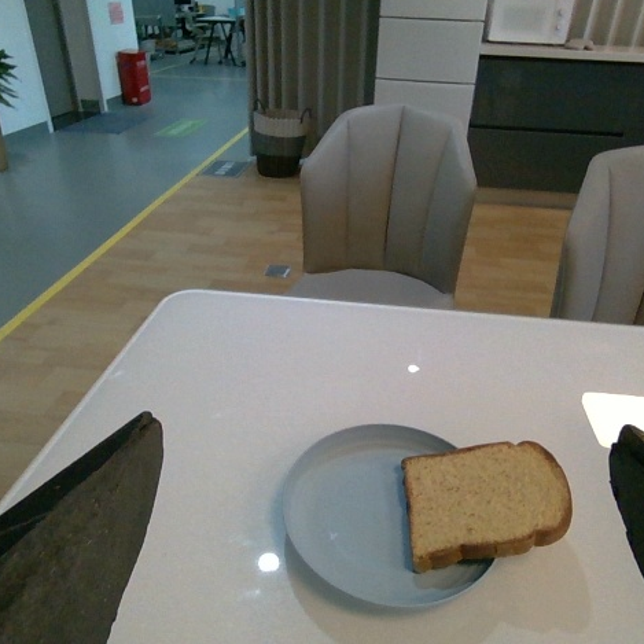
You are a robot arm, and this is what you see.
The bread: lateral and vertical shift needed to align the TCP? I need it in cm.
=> 12.1cm to the right, then 30.5cm down
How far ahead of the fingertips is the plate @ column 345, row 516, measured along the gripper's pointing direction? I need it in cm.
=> About 26.9cm
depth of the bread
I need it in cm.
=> About 47.7cm
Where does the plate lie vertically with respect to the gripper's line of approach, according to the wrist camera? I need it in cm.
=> 33.9cm down
